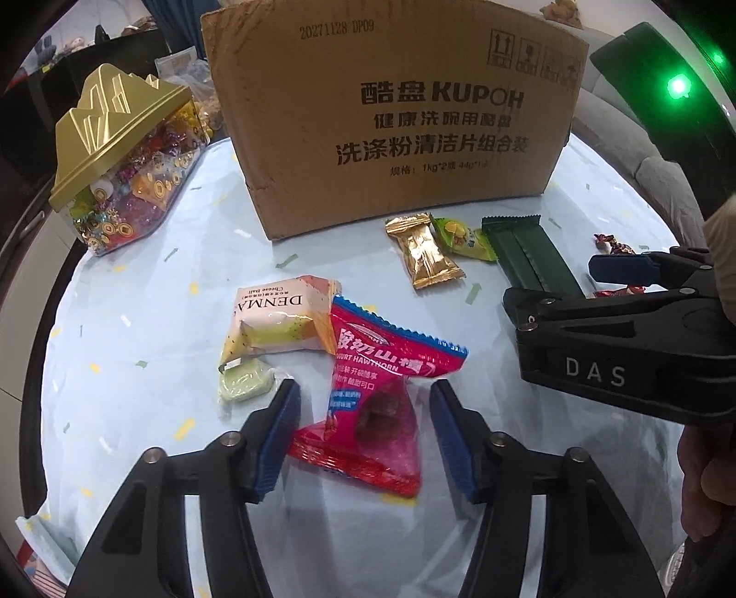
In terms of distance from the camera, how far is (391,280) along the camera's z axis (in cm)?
15.9

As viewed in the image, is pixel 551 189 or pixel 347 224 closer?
pixel 347 224

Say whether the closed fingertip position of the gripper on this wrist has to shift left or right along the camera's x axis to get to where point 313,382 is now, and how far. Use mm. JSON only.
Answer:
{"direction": "left", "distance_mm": 24}

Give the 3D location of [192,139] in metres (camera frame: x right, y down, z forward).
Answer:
(-0.218, -0.219, 0.258)

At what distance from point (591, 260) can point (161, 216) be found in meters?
0.362

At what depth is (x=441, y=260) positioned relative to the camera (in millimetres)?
154

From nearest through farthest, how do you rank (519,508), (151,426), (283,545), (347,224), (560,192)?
(519,508)
(283,545)
(151,426)
(347,224)
(560,192)

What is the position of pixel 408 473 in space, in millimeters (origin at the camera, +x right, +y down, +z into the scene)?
(17, 64, 99)

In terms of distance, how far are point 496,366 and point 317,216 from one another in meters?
0.135

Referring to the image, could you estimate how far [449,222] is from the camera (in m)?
0.157

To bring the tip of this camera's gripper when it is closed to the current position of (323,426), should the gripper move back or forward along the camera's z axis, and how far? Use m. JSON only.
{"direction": "back", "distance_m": 0.029}

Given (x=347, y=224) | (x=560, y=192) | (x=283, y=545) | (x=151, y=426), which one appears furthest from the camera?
(x=560, y=192)

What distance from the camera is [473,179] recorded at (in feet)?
0.559

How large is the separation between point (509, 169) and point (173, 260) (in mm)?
262

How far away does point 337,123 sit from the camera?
0.118 metres

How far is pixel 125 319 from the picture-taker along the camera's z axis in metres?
0.156

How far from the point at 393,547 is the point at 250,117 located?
0.202 metres

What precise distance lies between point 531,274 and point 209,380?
0.628 feet

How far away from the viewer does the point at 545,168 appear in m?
0.170

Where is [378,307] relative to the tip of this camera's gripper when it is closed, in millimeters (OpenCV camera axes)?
(7, -37, 19)

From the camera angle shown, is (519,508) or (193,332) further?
(193,332)

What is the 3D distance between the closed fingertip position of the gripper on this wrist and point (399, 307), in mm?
46

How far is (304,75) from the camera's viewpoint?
0.300 ft

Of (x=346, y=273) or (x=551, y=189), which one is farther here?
(x=551, y=189)

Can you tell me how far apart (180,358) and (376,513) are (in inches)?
5.25

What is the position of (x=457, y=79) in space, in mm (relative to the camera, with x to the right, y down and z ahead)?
(49, -123, 105)

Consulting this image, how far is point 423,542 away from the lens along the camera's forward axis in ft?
0.292
